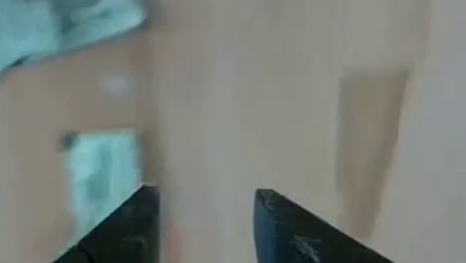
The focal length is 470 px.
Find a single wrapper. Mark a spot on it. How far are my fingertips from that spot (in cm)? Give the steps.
Where the fingertips would meet: at (214, 214), depth: about 11.0 cm
Single wrapper: at (98, 171), depth: about 22.3 cm
Ahead = object depth - fingertip depth = 22.3 - 11.0 = 11.3 cm
Right of the fingertips: about -4.5 cm
Down from the fingertips: about -0.1 cm
Straight-line distance = sqrt(ahead^2 + right^2 + down^2) = sqrt(11.3^2 + (-4.5)^2 + (-0.1)^2) = 12.2 cm
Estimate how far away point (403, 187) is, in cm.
22.7
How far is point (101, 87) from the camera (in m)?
0.215
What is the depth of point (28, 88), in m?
0.216
